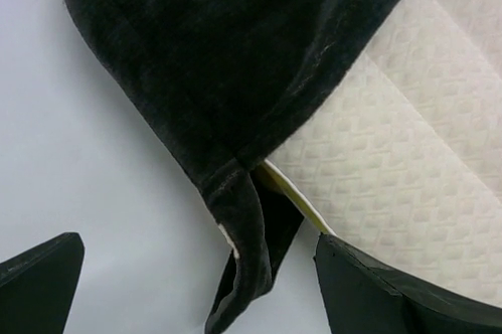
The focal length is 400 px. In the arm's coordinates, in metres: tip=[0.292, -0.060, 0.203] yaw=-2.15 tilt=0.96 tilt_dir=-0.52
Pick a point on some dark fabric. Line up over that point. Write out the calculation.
Dark fabric: at (225, 44)
Spot straight below the gripper: (216, 227)
Gap right in the image ≈ 0.014 m
Gap up in the image ≈ 0.118 m
Image right, in the arm's axes = (cos(yaw), sin(yaw)) = (cos(-2.15), sin(-2.15)) = (-0.547, -0.837)
Image up, in the arm's axes = (-sin(yaw), cos(yaw)) = (0.837, -0.547)
Move = gap right × image right + gap up × image up = 0.014 × (-0.547, -0.837) + 0.118 × (0.837, -0.547) = (0.091, -0.076) m
Goal = tip + move = (0.292, -0.060) + (0.091, -0.076) = (0.383, -0.136) m
Distance to move = √(0.091² + (-0.076)²) = 0.119 m
Lined up to begin with (within 0.02 m)? 0.119 ≥ 0.02, so no
